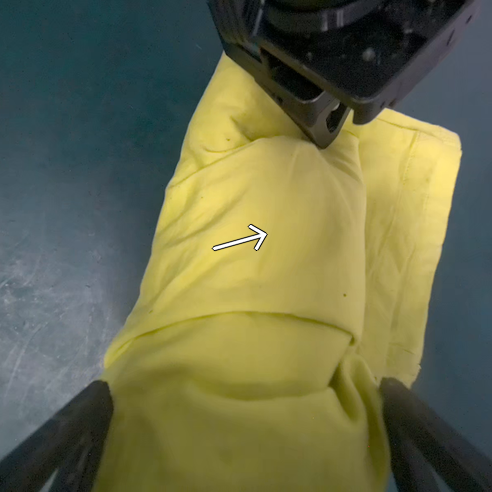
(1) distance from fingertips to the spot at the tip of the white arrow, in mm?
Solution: 65 mm
